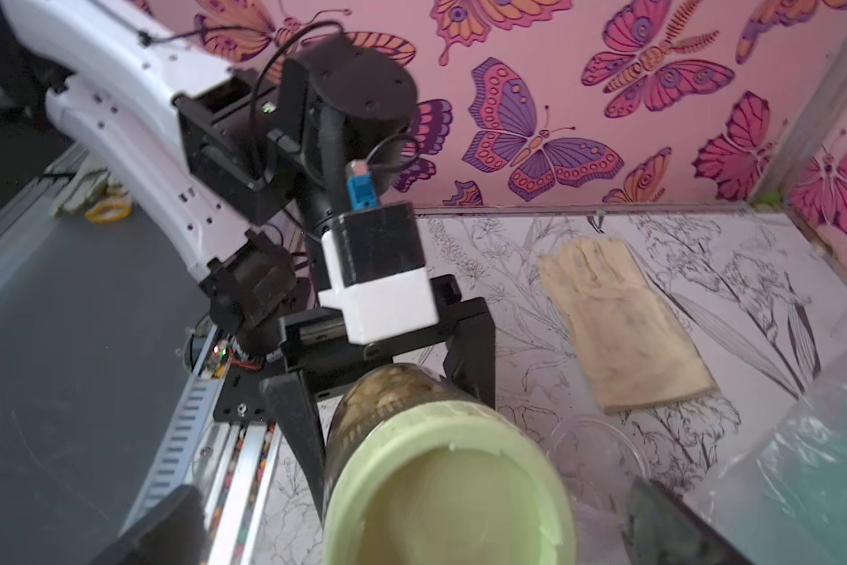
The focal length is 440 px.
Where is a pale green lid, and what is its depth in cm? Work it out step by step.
Location: (449, 538)
Edges: (324, 528), (573, 528)
Apparent size = 573 - 324 = 249 px
Real size: about 8.3 cm
Depth = focal length * real size / apparent size = 440 * 8.3 / 249 = 14.7 cm
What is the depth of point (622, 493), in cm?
41.7
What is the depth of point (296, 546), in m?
0.402
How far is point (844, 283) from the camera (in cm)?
58.0
